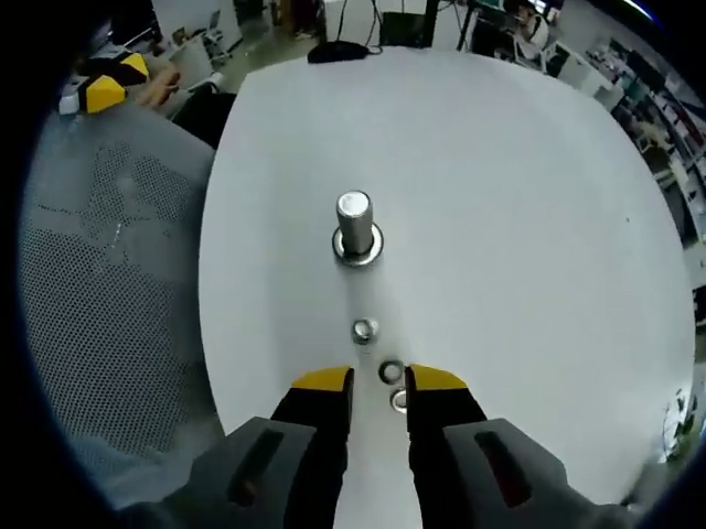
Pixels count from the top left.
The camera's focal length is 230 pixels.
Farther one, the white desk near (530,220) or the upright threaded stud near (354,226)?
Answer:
the white desk
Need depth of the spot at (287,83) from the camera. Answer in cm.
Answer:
28.0cm
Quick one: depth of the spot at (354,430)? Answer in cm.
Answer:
14.0cm
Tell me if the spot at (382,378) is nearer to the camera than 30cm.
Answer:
yes
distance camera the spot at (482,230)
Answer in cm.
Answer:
19.0cm
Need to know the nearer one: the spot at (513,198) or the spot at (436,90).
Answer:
the spot at (513,198)
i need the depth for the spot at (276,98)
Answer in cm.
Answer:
26.3cm
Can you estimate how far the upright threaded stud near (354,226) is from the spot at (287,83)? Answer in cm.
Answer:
33.9cm
